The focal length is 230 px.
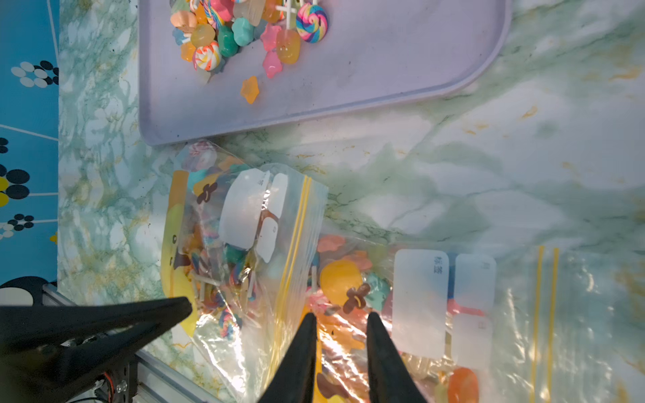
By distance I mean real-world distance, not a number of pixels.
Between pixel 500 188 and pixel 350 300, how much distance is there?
4.25 inches

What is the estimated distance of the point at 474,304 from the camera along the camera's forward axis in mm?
120

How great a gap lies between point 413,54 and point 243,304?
205 millimetres

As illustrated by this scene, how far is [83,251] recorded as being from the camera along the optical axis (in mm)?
392

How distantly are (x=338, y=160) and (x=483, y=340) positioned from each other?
13.5 centimetres

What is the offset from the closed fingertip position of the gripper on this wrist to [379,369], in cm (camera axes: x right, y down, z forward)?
(1.3, -0.2, -2.7)

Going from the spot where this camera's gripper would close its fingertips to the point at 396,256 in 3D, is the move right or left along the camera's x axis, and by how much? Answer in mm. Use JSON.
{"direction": "right", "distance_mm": 36}

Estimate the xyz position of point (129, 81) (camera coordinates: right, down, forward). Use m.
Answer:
(-0.297, -0.155, 0.324)

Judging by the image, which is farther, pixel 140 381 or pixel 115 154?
pixel 115 154

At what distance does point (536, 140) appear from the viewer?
0.124 m

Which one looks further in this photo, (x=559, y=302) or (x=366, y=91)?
(x=366, y=91)

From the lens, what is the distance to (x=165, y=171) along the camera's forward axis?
0.279 metres

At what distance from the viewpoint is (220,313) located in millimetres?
180

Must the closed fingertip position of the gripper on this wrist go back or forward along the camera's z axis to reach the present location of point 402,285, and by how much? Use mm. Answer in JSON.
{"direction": "forward", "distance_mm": 35}

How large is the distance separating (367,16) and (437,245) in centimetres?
15.8

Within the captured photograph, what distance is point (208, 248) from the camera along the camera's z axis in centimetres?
18.6

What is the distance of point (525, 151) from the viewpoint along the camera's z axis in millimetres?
126

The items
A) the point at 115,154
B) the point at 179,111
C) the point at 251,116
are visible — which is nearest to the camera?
the point at 251,116

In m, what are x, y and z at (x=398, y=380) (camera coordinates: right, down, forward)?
(0.018, 0.048, 0.063)

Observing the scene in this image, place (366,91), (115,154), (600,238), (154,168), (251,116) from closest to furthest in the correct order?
1. (600,238)
2. (366,91)
3. (251,116)
4. (154,168)
5. (115,154)

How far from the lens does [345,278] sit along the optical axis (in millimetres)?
141

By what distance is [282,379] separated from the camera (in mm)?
62

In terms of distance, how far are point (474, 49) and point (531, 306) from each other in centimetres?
13.8

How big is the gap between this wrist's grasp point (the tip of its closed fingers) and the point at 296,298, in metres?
0.063

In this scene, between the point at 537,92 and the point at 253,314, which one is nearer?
the point at 537,92

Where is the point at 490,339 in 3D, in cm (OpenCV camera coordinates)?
(8.2, 7.0, 11.9)

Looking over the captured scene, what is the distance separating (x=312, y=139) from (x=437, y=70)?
0.098m
